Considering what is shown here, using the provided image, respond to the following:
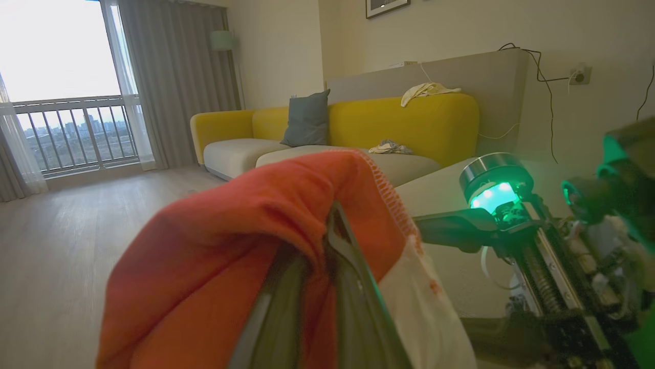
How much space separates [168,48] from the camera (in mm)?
3105

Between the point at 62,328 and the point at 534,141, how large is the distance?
2.300m

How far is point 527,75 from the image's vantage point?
4.476ft

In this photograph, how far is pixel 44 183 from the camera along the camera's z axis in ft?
8.136

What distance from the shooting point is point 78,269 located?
114.0 cm

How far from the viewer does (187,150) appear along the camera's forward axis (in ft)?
11.104

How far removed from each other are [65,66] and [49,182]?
1254 millimetres

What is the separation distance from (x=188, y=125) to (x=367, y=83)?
2.584 metres

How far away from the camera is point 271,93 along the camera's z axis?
3.166m

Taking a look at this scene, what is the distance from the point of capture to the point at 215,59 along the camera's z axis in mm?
3510

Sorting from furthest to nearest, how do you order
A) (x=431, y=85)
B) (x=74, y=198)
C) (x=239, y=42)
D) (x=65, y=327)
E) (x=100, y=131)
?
(x=239, y=42) → (x=100, y=131) → (x=74, y=198) → (x=431, y=85) → (x=65, y=327)

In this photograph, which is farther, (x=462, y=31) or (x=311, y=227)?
(x=462, y=31)

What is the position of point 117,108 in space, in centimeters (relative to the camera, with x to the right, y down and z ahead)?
(-248.7, -81.9, 293.0)

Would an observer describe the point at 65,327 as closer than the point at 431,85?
Yes

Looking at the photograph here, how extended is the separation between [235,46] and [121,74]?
147.4 centimetres

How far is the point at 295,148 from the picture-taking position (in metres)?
1.825

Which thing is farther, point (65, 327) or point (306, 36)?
point (306, 36)

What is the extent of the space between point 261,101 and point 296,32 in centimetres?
108.6

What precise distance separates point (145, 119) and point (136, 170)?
64.0 centimetres

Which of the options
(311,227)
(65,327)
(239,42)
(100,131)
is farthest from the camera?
(239,42)

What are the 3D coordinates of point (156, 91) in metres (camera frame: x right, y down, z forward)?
(-2.106, -1.070, 3.079)

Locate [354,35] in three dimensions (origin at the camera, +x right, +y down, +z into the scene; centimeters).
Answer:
(27.8, -135.6, 238.3)

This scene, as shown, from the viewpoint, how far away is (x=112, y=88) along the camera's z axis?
2.873 metres
